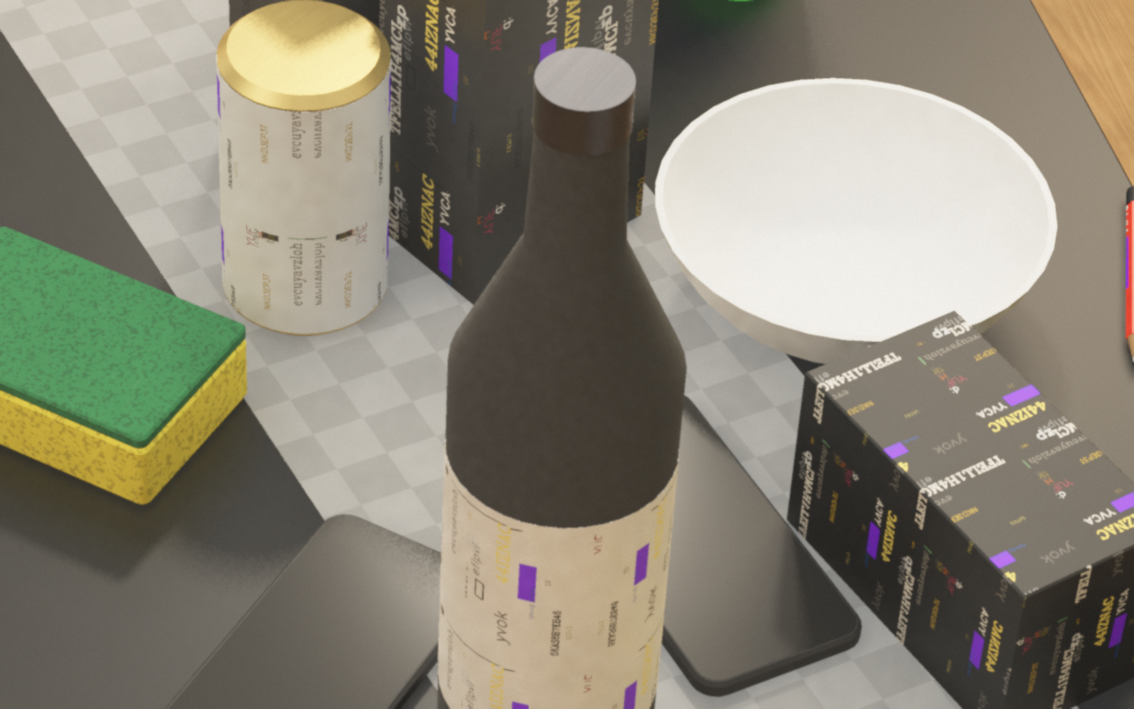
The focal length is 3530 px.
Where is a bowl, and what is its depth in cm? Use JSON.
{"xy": [851, 214], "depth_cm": 145.6}
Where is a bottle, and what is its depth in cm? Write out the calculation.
Location: (562, 432)
Endpoints: (447, 376), (685, 384)
Size in pixels = sqrt((685 - 447)^2 + (384 - 376)^2) = 238 px
True size: about 7.5 cm
Distance = focal length * true size / size in pixels = 3530 * 7.5 / 238 = 111.2 cm
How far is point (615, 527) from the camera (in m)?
1.12
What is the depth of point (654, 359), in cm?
109.7
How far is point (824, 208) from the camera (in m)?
1.46
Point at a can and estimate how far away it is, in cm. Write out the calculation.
Location: (304, 166)
Endpoints: (220, 167), (389, 167)
Size in pixels = 389 - 220 = 169 px
True size: about 6.5 cm
Distance = focal length * true size / size in pixels = 3530 * 6.5 / 169 = 135.8 cm
